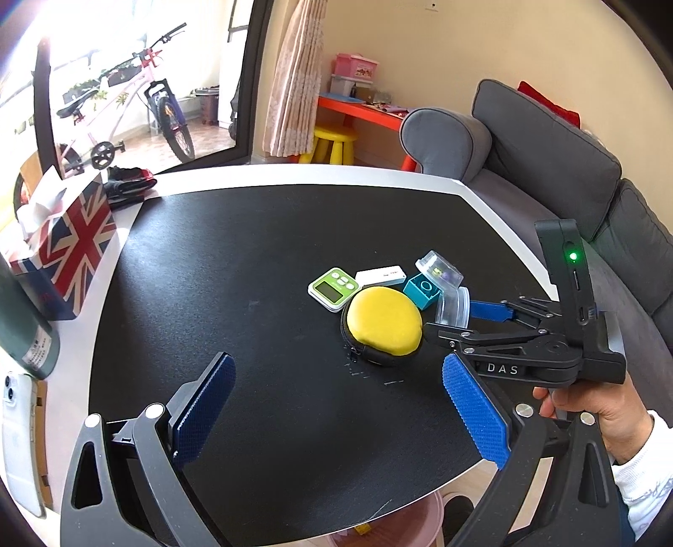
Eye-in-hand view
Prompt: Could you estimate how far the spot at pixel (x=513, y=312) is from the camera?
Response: 0.205 metres

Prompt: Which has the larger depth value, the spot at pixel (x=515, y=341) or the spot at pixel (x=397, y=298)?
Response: the spot at pixel (x=397, y=298)

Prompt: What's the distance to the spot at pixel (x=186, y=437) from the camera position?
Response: 0.062 metres

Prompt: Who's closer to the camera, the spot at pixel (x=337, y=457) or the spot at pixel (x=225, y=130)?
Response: the spot at pixel (x=337, y=457)

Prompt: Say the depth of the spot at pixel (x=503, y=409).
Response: 0.066 metres

